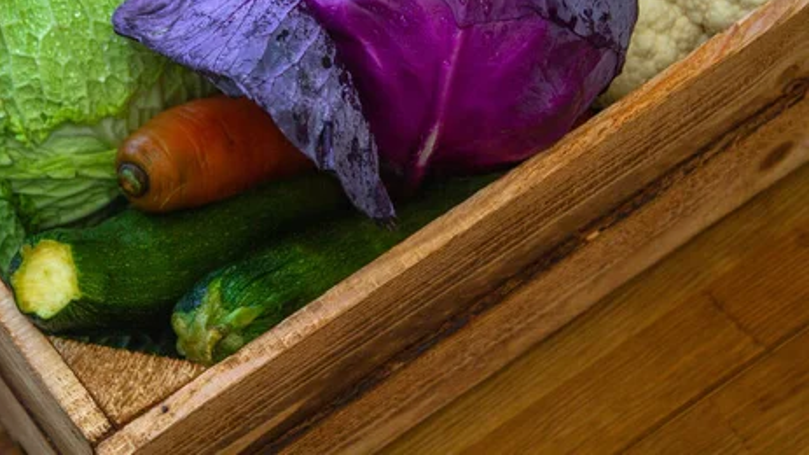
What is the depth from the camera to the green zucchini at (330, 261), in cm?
85.8
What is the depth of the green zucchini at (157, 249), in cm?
86.6
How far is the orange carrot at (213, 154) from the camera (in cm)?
88.4
